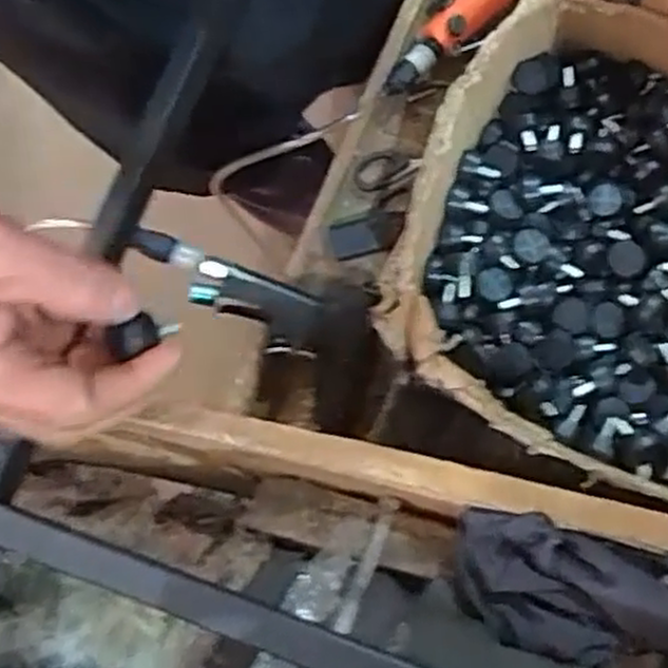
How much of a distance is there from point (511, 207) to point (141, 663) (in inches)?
15.78

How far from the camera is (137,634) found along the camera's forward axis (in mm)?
510

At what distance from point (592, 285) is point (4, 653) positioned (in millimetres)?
453

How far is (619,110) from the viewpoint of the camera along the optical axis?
1.957 feet

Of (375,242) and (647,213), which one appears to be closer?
(647,213)

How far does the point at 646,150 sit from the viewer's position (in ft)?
1.95

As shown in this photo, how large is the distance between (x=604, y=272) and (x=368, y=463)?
258 mm

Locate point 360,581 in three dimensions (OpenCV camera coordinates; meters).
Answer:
(0.022, 0.146, 0.501)

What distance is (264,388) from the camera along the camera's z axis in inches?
28.81

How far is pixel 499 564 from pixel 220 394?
0.990 feet

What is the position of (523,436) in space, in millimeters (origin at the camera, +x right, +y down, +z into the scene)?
(129, 66, 518)

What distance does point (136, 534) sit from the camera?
0.54 metres

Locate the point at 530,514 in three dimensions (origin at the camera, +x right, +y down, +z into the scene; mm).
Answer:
(123, 108, 482)

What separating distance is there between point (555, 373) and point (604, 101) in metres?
0.22

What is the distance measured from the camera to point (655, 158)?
1.939 ft

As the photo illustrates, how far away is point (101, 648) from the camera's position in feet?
1.66

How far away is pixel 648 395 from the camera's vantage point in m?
0.58

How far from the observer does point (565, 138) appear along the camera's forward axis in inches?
23.98

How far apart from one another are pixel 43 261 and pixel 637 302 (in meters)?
0.42
